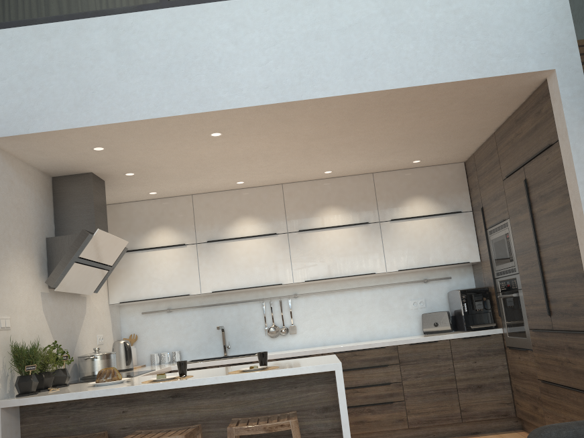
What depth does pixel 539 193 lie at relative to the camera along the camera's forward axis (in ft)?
13.1

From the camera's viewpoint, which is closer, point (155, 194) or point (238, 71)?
point (238, 71)

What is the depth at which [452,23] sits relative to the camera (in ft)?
11.9

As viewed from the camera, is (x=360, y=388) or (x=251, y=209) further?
(x=251, y=209)

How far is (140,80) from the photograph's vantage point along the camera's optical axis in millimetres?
3622

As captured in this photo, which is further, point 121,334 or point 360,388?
point 121,334

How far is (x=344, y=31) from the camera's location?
3.64 m

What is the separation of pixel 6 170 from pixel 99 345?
6.29 ft

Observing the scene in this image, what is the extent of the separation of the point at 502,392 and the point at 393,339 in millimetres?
991

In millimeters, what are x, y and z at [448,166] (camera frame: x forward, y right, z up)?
(5603, 1465, 493)

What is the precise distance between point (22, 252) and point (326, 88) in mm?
2252

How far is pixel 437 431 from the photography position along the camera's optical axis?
4.99m

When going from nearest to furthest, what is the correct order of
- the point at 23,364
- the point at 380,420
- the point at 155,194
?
1. the point at 23,364
2. the point at 380,420
3. the point at 155,194

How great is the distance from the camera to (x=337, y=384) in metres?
3.28

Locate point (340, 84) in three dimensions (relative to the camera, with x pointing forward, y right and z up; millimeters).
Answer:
(3580, 289, 809)

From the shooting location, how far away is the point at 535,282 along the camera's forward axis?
13.9ft

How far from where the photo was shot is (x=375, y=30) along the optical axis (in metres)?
3.63

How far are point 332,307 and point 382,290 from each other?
508mm

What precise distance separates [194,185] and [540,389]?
10.7 feet

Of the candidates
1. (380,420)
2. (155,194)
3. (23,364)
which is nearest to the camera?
(23,364)

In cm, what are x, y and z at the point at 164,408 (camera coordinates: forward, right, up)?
(350, -76, -113)

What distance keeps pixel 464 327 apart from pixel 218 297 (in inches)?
91.0

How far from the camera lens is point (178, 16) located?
12.1 ft
